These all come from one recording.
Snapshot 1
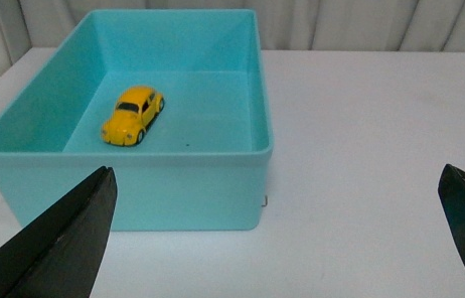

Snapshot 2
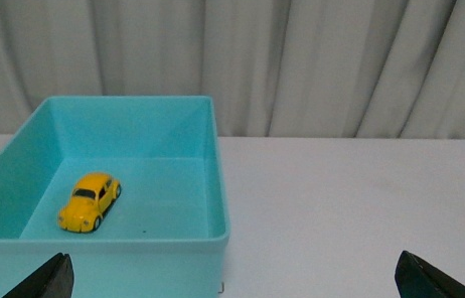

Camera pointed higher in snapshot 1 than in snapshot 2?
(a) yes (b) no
b
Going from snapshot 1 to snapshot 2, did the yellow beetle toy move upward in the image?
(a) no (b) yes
a
